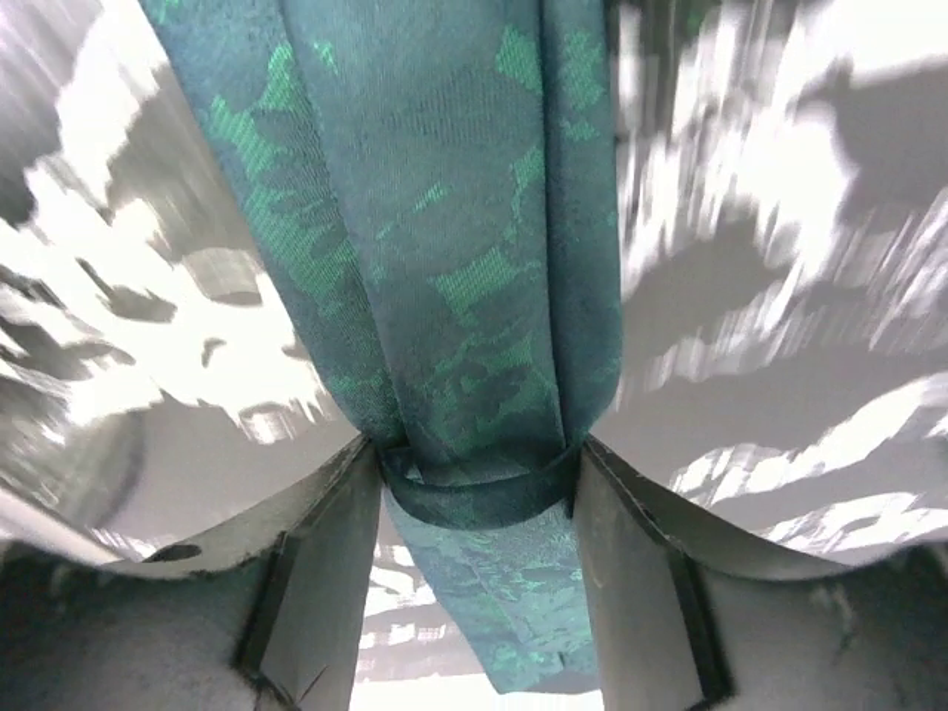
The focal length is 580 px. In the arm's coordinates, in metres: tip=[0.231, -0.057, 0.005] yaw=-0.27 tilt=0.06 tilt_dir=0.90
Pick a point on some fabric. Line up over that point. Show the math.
Fabric: at (416, 154)
Going straight down, the gripper lands at: (473, 437)
Offset right in the picture ≈ -0.007 m
Offset up in the picture ≈ 0.080 m
Picture right, in the arm's axes = (cos(yaw), sin(yaw)) = (cos(-0.27), sin(-0.27)) = (0.964, -0.267)
Picture up, in the arm's axes = (-sin(yaw), cos(yaw)) = (0.267, 0.964)
Move = offset right × picture right + offset up × picture up = -0.007 × (0.964, -0.267) + 0.080 × (0.267, 0.964) = (0.015, 0.079) m
Goal = tip + move = (0.231, -0.057) + (0.015, 0.079) = (0.246, 0.022) m
Distance to move = √(0.015² + 0.079²) = 0.080 m
Lined up to begin with (within 0.02 m)? 0.080 ≥ 0.02, so no
